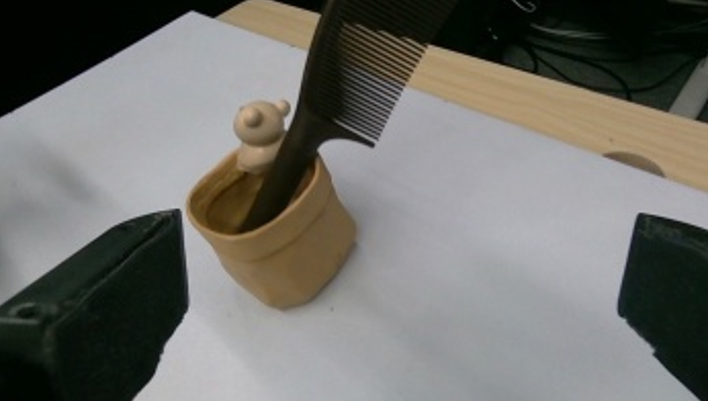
Guess how far pixel (469, 254) is from the lens. Answer in cm. Leave out the unit.
27.8
How far from pixel (469, 254) is the dark comb seen at (352, 58), in cm? Leave out the unit.
14.1
For the dark comb seen at (352, 58) and pixel (706, 27), whose distance to the camera is larger?
pixel (706, 27)
Judging from the image, how far is pixel (706, 27) from pixel (440, 281), in cm? Leave out the unit.
165.2
What is the true 3D distance from pixel (567, 359) to pixel (618, 354), in cm? Leave out the unit.
2.5
Estimate the distance that separates pixel (588, 127) and pixel (156, 113). Answer in cm. Leave out the unit.
40.1
What distance separates pixel (618, 354) from the camera, in cm? Leave out the unit.
22.4
